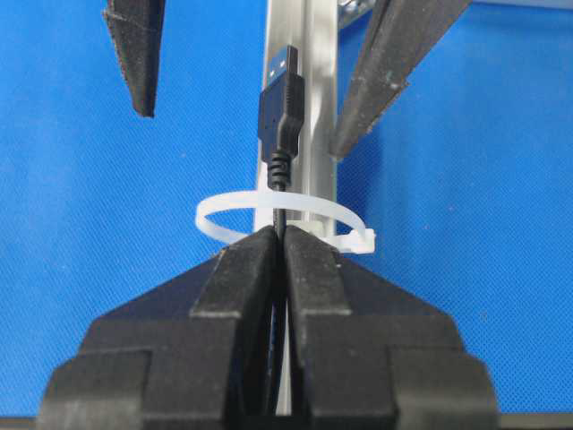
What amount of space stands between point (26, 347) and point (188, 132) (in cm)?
10.5

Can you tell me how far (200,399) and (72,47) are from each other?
0.238 metres

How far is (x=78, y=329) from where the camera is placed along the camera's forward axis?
0.697 ft

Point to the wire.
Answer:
[279,171]

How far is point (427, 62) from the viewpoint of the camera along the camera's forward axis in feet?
0.854

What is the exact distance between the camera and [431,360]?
2.89 inches

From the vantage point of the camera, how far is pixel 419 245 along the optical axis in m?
0.226

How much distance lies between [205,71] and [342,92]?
0.061m

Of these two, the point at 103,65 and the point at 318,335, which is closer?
the point at 318,335

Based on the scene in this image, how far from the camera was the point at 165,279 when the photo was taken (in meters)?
0.221

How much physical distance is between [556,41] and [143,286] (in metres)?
0.211

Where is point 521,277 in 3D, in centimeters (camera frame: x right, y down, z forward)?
(9.1, 2.0, 22.1)

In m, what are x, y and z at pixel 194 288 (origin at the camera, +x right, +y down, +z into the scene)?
(-0.015, 0.011, 0.099)

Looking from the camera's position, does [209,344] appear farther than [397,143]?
No

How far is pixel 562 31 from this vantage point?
26.6cm

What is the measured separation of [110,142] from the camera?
0.799 ft

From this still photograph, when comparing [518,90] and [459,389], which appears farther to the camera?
[518,90]

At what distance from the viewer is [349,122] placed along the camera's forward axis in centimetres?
13.8
